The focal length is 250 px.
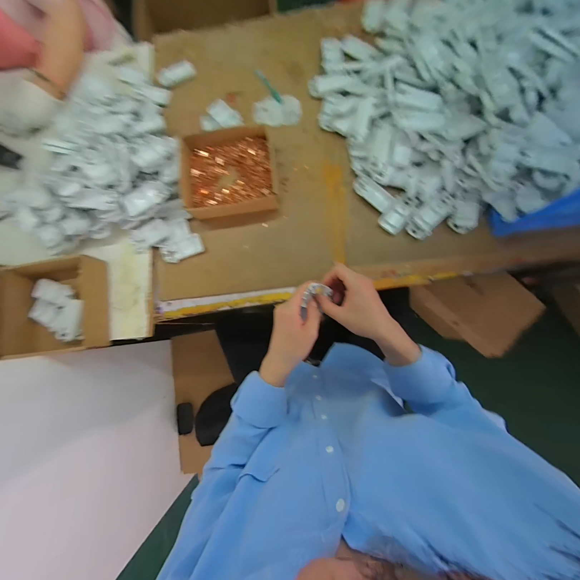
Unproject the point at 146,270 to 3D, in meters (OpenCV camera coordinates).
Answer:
(-0.340, -0.047, 0.589)

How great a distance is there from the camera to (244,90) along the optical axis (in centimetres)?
63.5

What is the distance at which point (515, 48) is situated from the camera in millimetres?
464

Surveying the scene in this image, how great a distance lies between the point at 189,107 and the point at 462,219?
28.08 inches

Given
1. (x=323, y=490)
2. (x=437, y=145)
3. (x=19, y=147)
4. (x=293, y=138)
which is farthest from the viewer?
(x=19, y=147)

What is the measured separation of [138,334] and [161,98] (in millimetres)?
600

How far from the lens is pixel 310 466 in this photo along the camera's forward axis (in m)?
0.297

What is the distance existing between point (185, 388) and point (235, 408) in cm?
63.5

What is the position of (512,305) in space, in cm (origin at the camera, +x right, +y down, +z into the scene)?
(86.1, 6.0, 95.7)

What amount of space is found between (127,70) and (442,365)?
1007 millimetres

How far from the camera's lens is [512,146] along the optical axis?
434 millimetres

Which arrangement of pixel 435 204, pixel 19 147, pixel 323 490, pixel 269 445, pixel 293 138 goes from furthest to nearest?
1. pixel 19 147
2. pixel 293 138
3. pixel 435 204
4. pixel 269 445
5. pixel 323 490

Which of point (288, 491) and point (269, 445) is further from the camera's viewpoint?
point (269, 445)

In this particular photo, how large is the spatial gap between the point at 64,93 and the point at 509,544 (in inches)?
45.98

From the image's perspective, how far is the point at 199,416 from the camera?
89.0cm

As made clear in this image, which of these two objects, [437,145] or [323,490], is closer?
[323,490]

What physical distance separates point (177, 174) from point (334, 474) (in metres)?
0.613

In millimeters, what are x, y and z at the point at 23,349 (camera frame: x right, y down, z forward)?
(-586, 130, 544)

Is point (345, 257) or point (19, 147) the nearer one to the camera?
point (345, 257)

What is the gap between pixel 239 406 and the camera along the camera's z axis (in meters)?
0.383

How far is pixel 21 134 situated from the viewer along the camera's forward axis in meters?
0.661

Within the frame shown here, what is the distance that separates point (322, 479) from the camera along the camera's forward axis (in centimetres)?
26.9

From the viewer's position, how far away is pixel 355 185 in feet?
1.853
